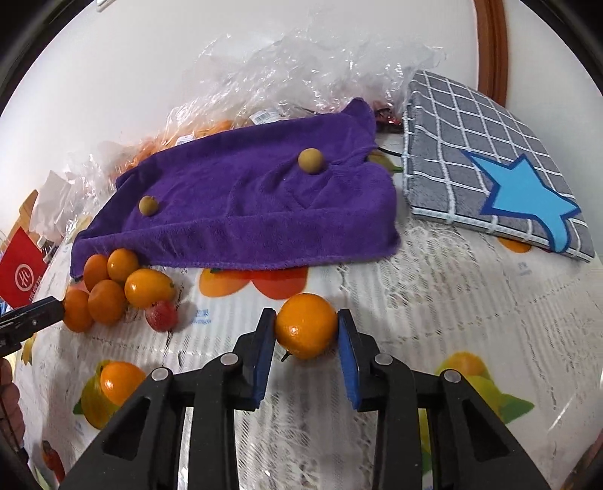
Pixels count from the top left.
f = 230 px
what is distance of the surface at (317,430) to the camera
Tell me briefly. Roughly 9.2 cm from the viewpoint.
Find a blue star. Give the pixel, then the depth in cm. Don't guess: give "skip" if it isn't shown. (490,162), 18.3 cm
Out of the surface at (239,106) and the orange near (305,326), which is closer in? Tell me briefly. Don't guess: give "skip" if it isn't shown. That would be the orange near (305,326).
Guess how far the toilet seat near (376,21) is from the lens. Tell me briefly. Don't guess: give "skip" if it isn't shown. skip
